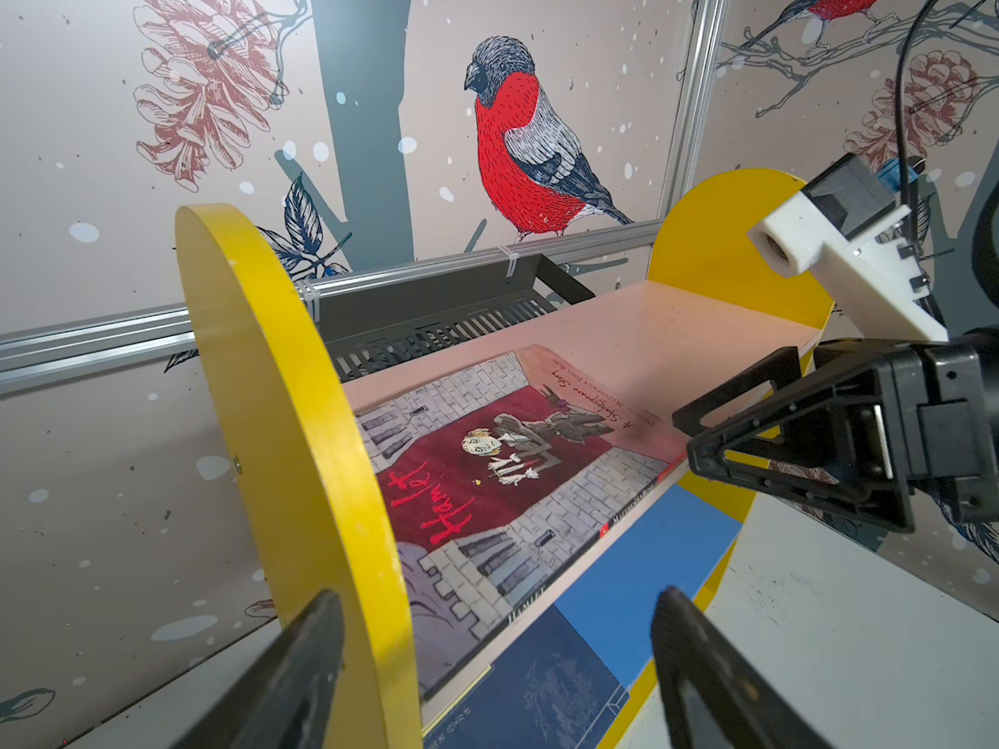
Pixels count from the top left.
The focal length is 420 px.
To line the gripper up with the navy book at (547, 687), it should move 4.4 cm right and 28.6 cm down.
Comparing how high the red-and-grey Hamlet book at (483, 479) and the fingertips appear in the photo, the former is higher.
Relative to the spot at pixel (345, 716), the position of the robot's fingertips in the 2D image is higher.
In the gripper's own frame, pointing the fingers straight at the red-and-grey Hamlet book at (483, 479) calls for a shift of 0.4 cm left and 5.5 cm down.
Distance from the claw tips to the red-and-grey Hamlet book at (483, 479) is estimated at 11.8 cm.
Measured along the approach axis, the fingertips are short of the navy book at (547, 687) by 13.5 cm.
